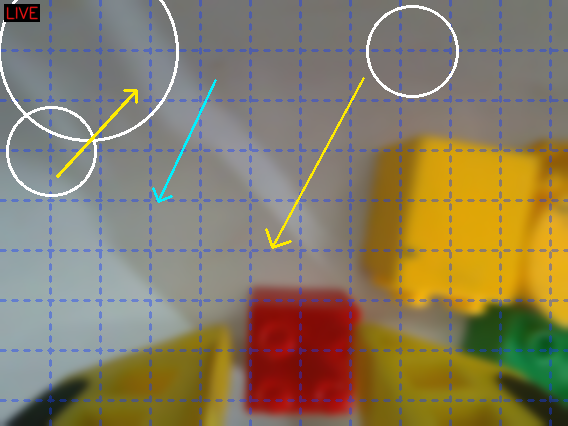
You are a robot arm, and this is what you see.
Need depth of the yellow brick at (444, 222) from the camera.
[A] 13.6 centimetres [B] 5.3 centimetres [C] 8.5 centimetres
[C] 8.5 centimetres
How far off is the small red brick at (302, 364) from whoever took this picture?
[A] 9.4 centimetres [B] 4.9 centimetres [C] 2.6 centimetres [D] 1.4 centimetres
[A] 9.4 centimetres
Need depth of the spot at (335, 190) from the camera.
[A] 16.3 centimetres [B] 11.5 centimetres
[B] 11.5 centimetres
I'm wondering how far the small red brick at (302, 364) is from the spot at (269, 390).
1.1 centimetres
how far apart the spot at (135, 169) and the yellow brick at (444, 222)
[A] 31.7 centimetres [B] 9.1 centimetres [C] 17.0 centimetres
[B] 9.1 centimetres
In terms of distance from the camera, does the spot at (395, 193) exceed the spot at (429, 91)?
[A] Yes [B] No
[B] No
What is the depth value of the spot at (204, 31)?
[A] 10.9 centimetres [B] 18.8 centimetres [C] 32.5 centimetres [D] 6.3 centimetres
[A] 10.9 centimetres
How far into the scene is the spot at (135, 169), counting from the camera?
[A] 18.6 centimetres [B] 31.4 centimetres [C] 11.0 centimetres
[C] 11.0 centimetres
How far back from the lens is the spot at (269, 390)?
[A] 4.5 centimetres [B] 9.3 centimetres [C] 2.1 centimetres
[B] 9.3 centimetres
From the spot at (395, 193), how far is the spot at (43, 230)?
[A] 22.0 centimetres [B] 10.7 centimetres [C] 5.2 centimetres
[B] 10.7 centimetres
